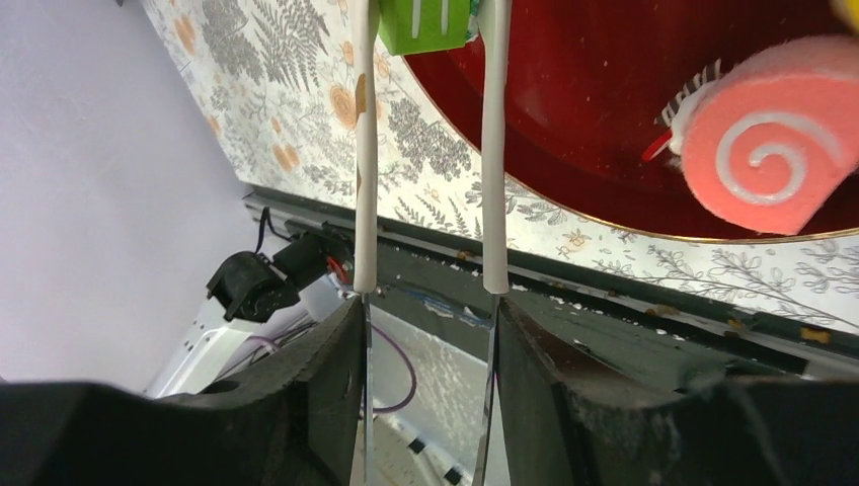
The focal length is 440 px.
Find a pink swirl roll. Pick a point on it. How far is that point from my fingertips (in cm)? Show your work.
Where the fingertips would meet: at (431, 302), depth ≈ 14.9 cm
Pink swirl roll: at (771, 137), depth ≈ 13.6 cm
Forward = object depth - fingertip depth = 13.6 - 14.9 = -1.3 cm
Right of the fingertips ≈ 10.7 cm
Down from the fingertips ≈ -5.3 cm
Straight-line distance = √(forward² + right² + down²) = √((-1.3)² + 10.7² + (-5.3)²) = 12.0 cm
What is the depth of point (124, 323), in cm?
75.2
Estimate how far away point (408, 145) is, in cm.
34.7
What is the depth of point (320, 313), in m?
0.795
